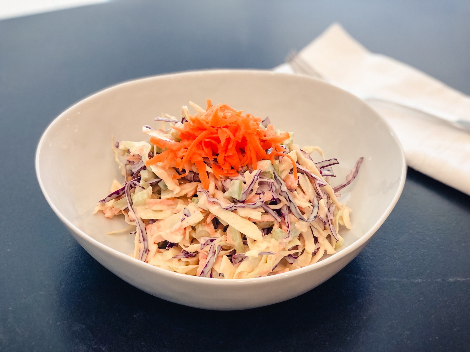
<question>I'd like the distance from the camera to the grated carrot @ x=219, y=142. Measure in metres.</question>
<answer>0.30 metres.</answer>
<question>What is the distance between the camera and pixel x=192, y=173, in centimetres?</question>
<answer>31 centimetres.</answer>
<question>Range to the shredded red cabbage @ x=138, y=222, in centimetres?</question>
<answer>30 centimetres.</answer>
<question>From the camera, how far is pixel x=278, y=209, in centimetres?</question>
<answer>31 centimetres.</answer>
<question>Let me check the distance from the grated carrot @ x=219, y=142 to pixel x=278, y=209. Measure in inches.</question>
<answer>2 inches.</answer>
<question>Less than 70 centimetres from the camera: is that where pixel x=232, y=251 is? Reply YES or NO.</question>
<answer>YES.</answer>
